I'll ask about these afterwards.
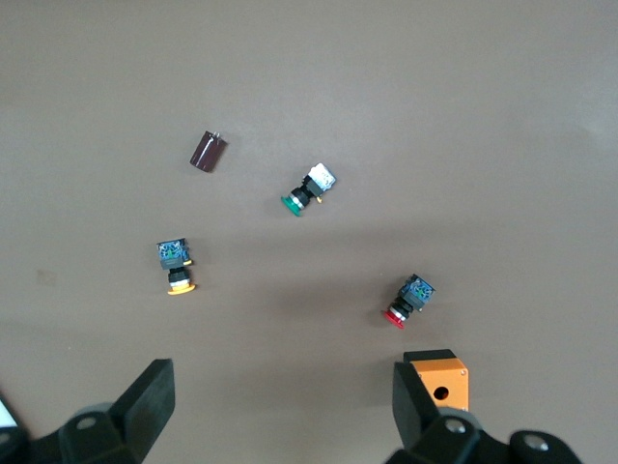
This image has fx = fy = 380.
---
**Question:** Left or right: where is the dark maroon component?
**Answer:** left

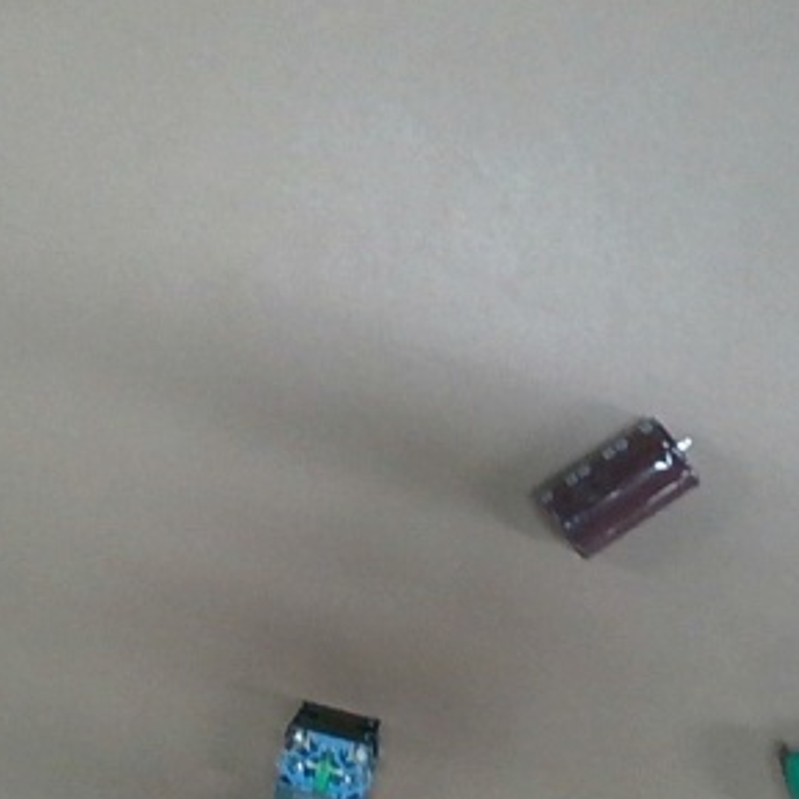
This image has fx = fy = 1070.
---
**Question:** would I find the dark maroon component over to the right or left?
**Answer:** right

